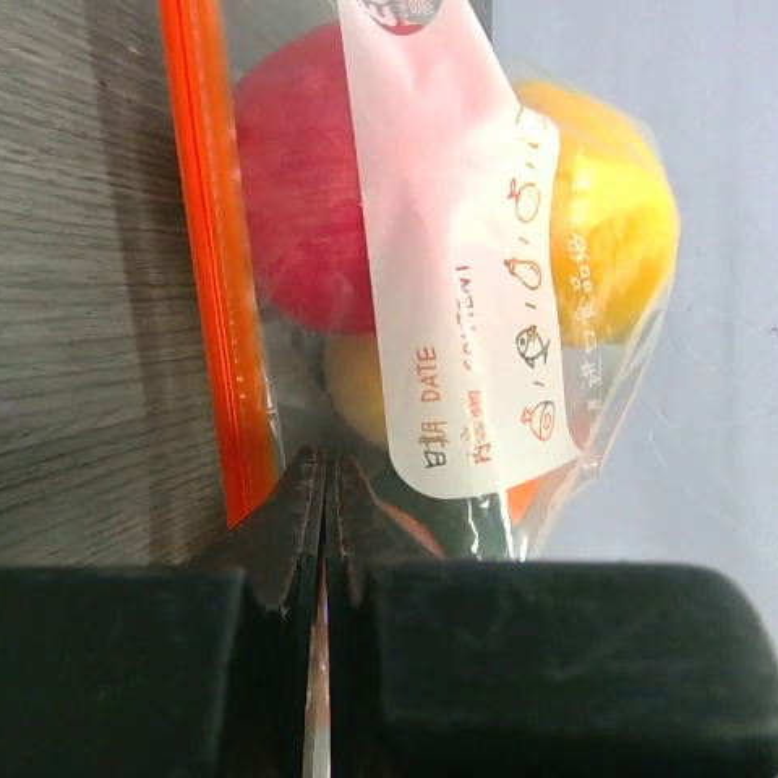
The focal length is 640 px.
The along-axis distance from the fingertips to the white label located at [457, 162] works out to 3.8 cm.
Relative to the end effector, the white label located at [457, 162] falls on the right.
